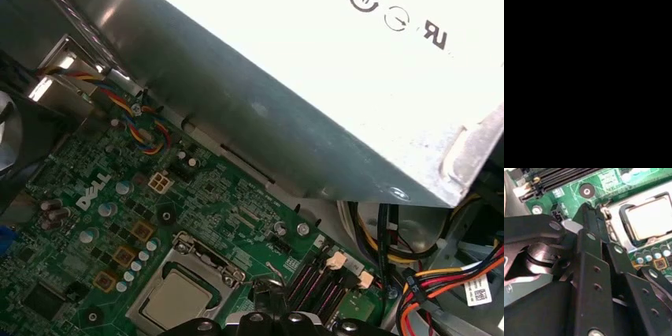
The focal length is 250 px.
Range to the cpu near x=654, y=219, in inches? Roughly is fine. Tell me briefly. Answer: 8 inches, roughly.
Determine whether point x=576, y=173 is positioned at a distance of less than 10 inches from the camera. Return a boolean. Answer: true
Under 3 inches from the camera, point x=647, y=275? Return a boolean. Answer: false
